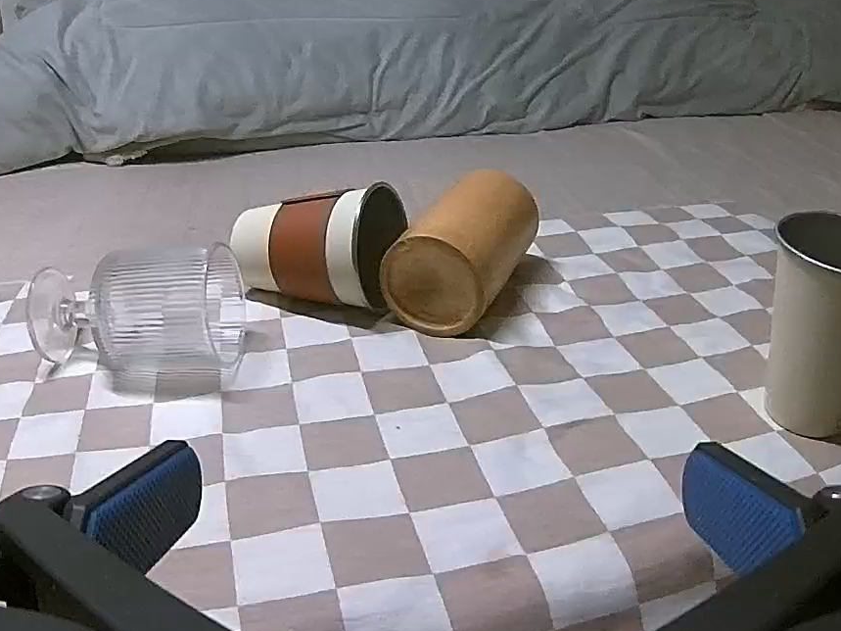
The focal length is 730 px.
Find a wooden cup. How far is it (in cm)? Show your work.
Pixel: (441, 275)
Endpoints: (424, 214), (500, 290)
Apparent size = sqrt((500 - 424)^2 + (290 - 214)^2) = 107 px
Real size ≈ 6.5 cm
Distance from the camera = focal length * real size / apparent size = 730 * 6.5 / 107 = 44.3 cm
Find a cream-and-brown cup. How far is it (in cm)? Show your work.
Pixel: (309, 245)
Endpoints: (309, 298), (323, 193)
Apparent size = sqrt((323 - 309)^2 + (298 - 193)^2) = 106 px
Real size ≈ 6.7 cm
Distance from the camera = focal length * real size / apparent size = 730 * 6.7 / 106 = 46.1 cm
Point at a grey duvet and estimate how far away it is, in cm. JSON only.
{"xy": [304, 24], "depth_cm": 105.9}
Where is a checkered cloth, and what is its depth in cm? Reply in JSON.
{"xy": [402, 488], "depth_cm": 32.4}
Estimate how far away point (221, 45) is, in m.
1.005
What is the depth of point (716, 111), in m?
1.228
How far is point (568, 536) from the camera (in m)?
0.296
